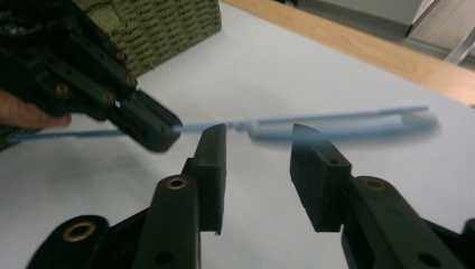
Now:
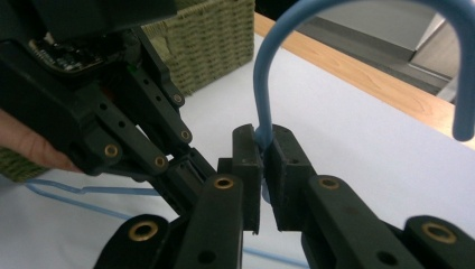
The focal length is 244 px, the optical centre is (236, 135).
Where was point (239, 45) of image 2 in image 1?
[202, 12]
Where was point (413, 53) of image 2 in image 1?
[410, 27]
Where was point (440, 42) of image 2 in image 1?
[439, 14]
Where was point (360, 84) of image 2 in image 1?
[338, 47]
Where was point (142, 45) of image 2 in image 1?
moved
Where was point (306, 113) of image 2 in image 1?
[275, 78]
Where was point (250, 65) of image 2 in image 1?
[219, 35]
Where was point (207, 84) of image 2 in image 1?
[171, 57]
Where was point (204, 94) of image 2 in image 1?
[167, 67]
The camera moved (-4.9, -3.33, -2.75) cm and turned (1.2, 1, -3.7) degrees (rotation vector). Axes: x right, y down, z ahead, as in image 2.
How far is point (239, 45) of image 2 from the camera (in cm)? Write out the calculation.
Same point in image 1: (202, 12)
Lens distortion: small
Without the rotation = (202, 12) rotated by (-1.2, -1, 3.7) degrees = (206, 16)
Disparity in x = 206 - 239 = -33 px
Pixels from centre = 206 - 236 = -30 px
Depth = (focal length * move right - pixels from centre * move ahead) / disparity = (244 * (-4.9) - (-30) * (-2.75)) / (-33) = (-1195.6 - 82.5) / (-33) = -1278.1 / (-33) = 38.7 cm
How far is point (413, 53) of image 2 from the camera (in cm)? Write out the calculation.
Same point in image 1: (410, 27)
Lens distortion: small
Without the rotation = (410, 27) rotated by (-1.2, -1, 3.7) degrees = (409, 45)
Disparity in y = 45 - 53 = -8 px, too small to triangulate
Depth: about 143.0 cm
